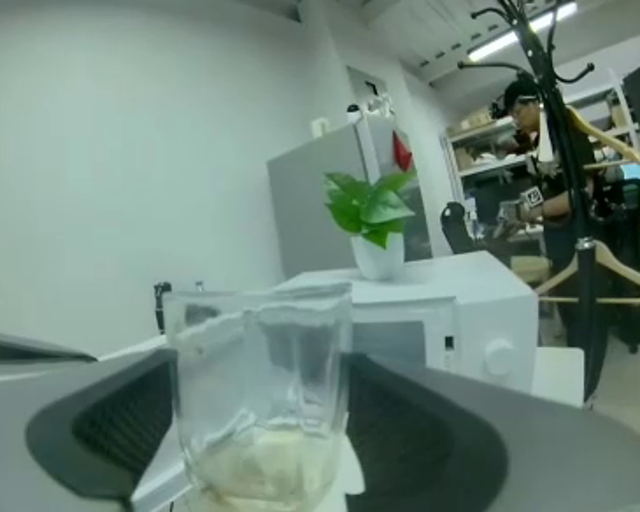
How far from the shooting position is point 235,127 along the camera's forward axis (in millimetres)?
1176

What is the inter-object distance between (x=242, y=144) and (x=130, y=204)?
2.035ft

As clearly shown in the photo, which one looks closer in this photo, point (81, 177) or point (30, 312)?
point (30, 312)

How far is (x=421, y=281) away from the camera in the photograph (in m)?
0.439

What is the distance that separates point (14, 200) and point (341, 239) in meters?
1.250

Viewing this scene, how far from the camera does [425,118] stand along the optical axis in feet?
9.272

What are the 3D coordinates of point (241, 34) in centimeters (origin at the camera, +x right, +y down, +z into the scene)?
(-42.2, -134.0, 122.3)

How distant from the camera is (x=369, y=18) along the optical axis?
5.794 feet

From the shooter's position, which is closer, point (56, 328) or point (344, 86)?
point (56, 328)

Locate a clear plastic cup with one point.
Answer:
(258, 402)

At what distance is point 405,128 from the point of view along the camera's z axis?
1930 millimetres

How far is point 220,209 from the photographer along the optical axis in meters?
1.108

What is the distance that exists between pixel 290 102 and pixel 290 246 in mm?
902

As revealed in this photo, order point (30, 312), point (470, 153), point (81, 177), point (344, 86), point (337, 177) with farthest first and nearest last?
point (470, 153)
point (344, 86)
point (81, 177)
point (30, 312)
point (337, 177)

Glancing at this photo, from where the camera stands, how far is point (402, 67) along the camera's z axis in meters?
2.709

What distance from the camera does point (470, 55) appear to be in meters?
2.098

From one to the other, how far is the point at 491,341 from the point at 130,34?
5.456ft

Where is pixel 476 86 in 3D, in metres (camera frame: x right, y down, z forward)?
(2.126, -2.079, 2.907)
